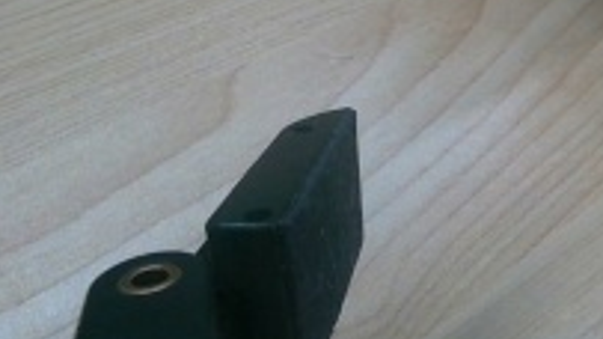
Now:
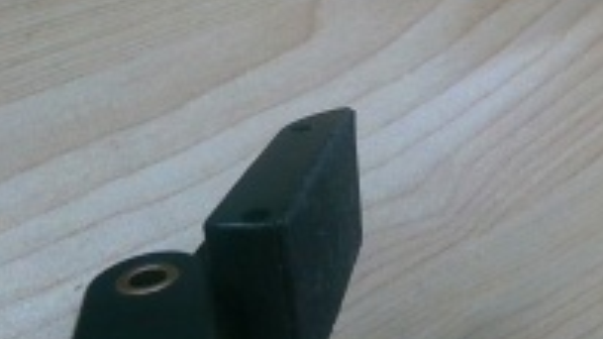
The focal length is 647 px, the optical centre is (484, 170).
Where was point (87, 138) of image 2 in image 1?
out of view
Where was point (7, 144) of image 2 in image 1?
out of view
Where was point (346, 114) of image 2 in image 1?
on the gripper
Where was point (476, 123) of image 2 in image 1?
[414, 204]
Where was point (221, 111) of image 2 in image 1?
[124, 218]
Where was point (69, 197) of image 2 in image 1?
out of view
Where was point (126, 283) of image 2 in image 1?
on the gripper
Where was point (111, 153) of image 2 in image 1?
out of view
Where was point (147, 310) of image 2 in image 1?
on the gripper
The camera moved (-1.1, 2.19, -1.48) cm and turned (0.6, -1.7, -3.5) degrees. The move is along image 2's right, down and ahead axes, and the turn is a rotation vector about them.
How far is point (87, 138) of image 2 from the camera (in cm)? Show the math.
Same point in image 1: out of view, so can't triangulate
Estimated depth ≈ 14.9 cm
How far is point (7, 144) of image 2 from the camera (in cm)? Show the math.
Same point in image 1: out of view, so can't triangulate
Estimated depth ≈ 14.3 cm
